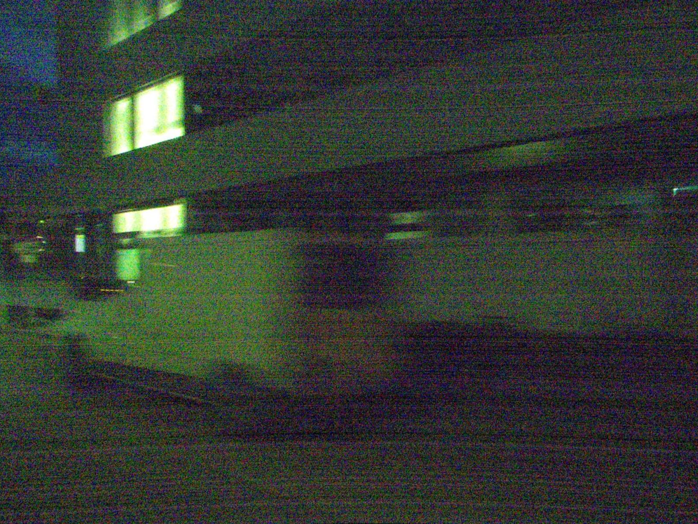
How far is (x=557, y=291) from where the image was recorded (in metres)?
7.62

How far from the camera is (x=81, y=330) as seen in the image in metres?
5.60

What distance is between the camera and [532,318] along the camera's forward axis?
7.85m

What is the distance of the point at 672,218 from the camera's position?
247 inches

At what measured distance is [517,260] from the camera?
26.4ft

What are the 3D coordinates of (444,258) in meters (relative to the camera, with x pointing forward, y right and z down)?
(8.85, 2.00, -0.07)

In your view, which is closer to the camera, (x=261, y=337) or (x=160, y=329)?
(x=261, y=337)

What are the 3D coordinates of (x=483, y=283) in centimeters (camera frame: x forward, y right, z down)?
(841, 267, 41)

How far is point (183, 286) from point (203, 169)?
8227 millimetres

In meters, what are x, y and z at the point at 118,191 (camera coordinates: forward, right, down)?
(14.43, -7.55, -2.19)

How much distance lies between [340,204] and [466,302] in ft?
13.2

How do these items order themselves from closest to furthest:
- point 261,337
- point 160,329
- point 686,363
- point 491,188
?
point 261,337
point 160,329
point 686,363
point 491,188

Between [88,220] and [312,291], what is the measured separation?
1523 centimetres

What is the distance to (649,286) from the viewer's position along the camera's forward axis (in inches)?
268

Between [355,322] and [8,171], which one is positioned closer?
[355,322]

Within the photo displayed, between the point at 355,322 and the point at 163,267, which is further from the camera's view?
the point at 163,267

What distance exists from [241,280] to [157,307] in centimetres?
131

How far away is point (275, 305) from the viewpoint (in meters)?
3.76

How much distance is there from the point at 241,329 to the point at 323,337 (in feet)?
2.49

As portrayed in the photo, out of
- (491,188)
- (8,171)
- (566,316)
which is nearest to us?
(566,316)

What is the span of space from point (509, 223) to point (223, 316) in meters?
6.02

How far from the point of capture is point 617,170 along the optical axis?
715 centimetres

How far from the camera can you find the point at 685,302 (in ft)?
20.3
